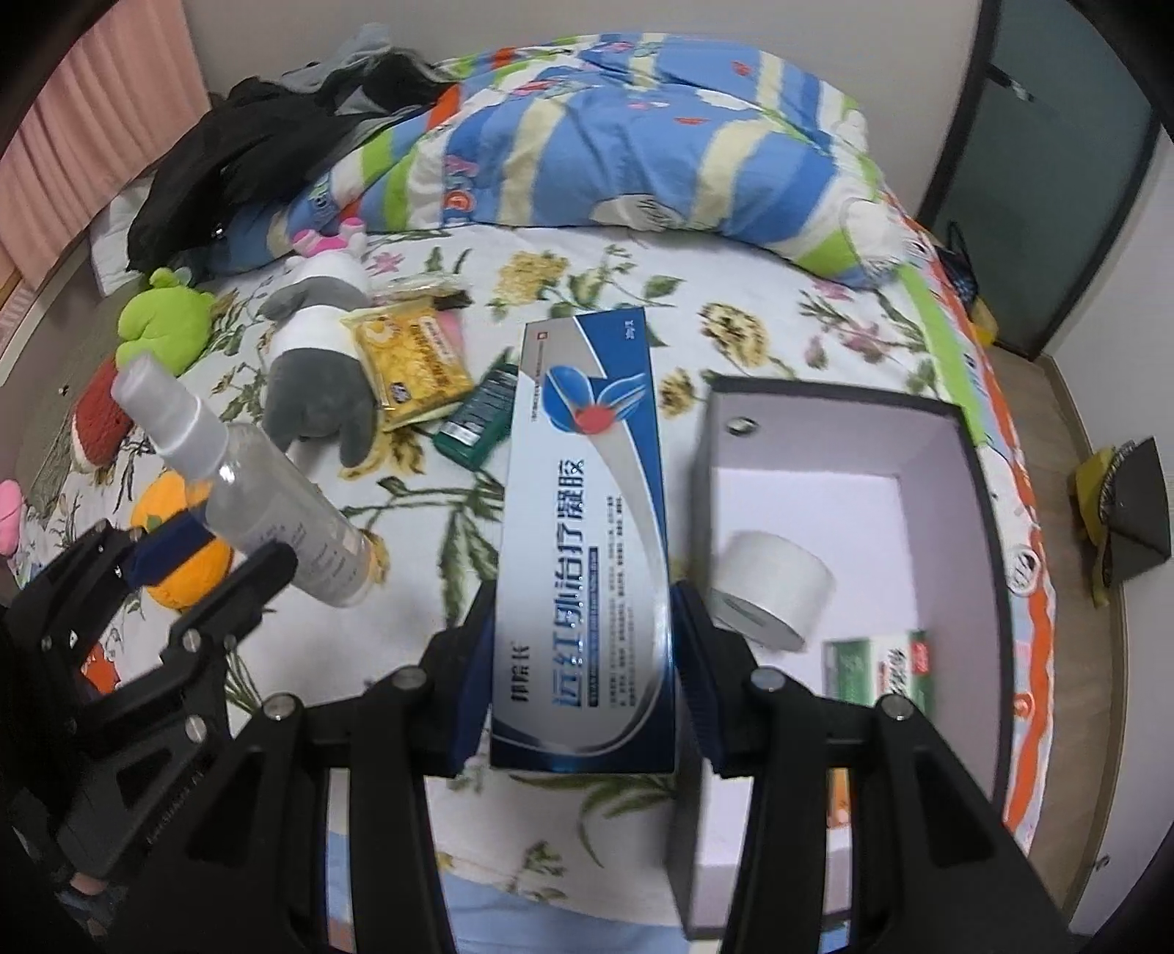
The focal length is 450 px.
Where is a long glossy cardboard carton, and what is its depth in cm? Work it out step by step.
Pixel: (584, 544)
Edges: (501, 541), (665, 541)
Size in the image = 665 - 501 = 164 px
True size: about 4.0 cm
Distance = focal length * true size / size in the image = 450 * 4.0 / 164 = 11.0 cm
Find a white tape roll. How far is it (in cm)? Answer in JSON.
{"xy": [771, 591], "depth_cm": 23.1}
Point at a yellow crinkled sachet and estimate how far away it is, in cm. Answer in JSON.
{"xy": [412, 360], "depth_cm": 38.8}
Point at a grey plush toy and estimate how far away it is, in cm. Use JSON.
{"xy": [316, 375], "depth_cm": 34.0}
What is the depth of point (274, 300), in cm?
32.7
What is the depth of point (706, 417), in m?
0.267
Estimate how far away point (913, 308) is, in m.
0.451
